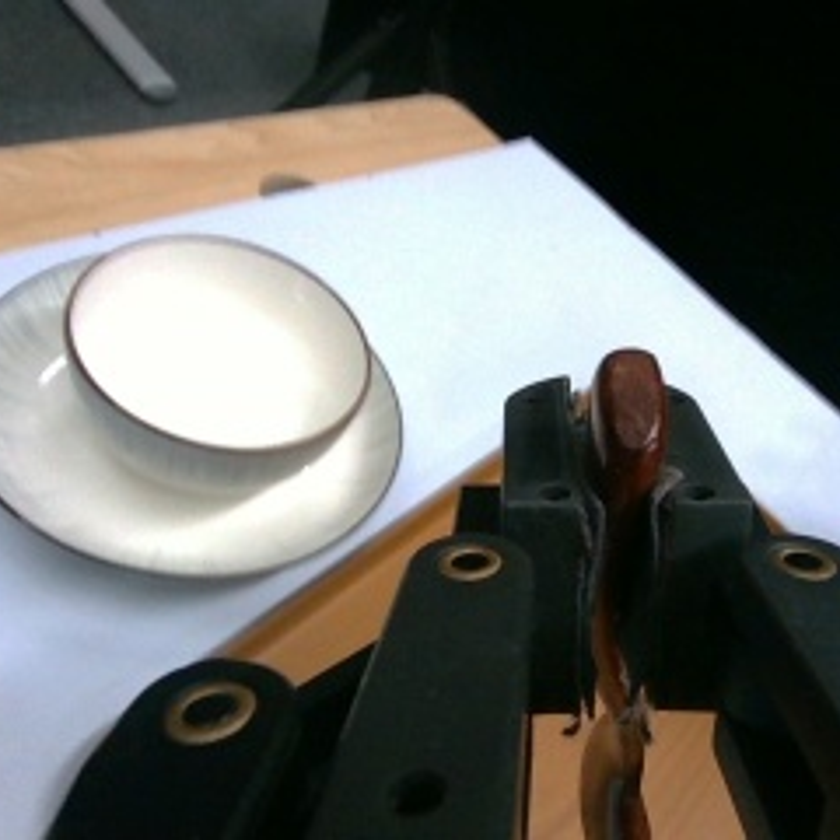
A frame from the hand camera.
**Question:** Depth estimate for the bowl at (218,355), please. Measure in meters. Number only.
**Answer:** 0.329

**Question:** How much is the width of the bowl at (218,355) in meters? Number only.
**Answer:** 0.112

